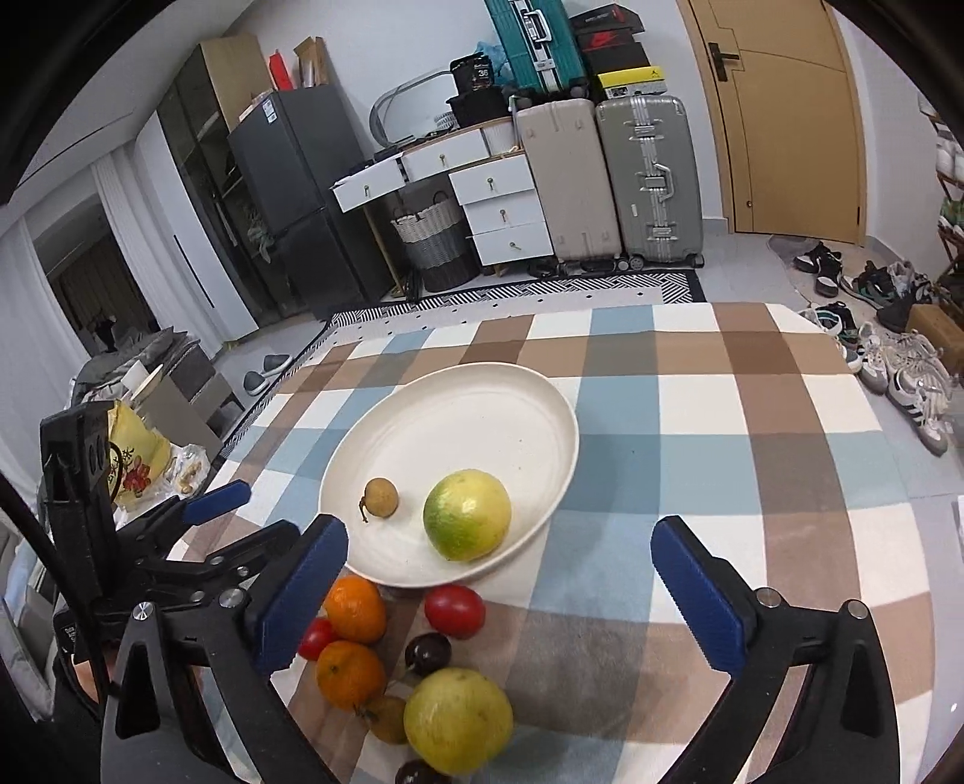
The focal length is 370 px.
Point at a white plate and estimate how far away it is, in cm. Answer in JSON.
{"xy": [500, 410], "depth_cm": 29.8}
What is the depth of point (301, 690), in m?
0.165
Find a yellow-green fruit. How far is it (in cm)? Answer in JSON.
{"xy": [458, 719], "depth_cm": 10.8}
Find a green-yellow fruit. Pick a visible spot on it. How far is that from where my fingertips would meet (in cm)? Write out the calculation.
Where the fingertips would meet: at (503, 519), depth: about 12.9 cm
Green-yellow fruit: at (467, 514), depth: about 18.7 cm
Ahead = object depth - fingertip depth = 18.7 - 12.9 = 5.8 cm
Right of the fingertips: about -1.8 cm
Down from the fingertips: about 1.4 cm
Total distance = sqrt(ahead^2 + right^2 + down^2) = sqrt(5.8^2 + (-1.8)^2 + 1.4^2) = 6.2 cm
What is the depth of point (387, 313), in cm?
190.5
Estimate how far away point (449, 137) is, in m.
1.236
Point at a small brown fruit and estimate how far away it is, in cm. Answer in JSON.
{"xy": [381, 496], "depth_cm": 24.2}
